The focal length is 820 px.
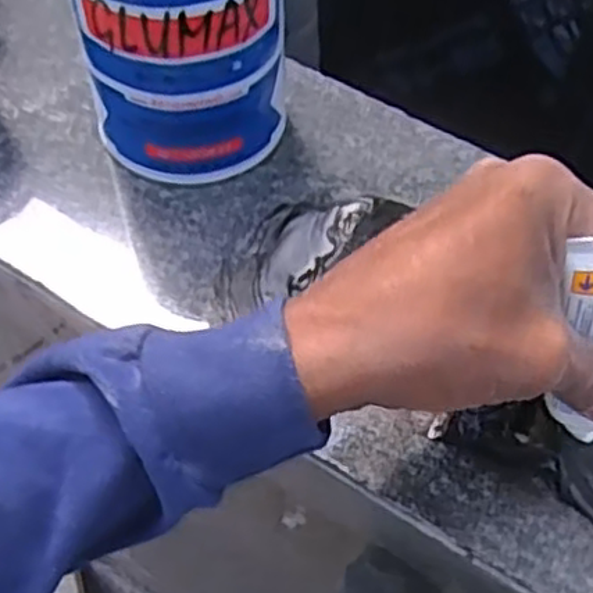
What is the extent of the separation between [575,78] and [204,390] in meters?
1.740

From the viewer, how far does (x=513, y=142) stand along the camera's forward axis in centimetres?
199.6

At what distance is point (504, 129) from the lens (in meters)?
1.996

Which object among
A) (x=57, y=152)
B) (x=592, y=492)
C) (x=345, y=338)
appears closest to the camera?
(x=345, y=338)

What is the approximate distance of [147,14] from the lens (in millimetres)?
374

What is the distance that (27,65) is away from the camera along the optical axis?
512mm

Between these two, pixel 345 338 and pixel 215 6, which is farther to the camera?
pixel 215 6

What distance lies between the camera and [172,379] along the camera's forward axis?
0.261m

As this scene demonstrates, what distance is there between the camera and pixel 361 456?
35.3 cm

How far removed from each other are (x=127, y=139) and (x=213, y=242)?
0.070m

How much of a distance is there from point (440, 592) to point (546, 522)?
1.130 metres

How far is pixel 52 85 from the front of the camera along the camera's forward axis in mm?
499

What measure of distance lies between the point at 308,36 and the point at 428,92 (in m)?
0.736

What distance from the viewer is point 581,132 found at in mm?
1857

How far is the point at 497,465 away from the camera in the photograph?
0.350 m

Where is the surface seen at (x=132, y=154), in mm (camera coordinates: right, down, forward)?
(-86, -72, 446)

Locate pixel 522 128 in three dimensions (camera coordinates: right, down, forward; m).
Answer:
(0.519, -0.374, 1.968)

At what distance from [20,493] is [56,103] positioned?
0.916 ft

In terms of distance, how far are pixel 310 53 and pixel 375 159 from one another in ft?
3.359

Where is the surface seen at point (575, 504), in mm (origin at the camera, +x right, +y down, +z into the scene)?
(117, 87, 336)

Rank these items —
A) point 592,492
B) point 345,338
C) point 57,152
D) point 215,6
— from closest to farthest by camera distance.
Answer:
point 345,338 → point 592,492 → point 215,6 → point 57,152
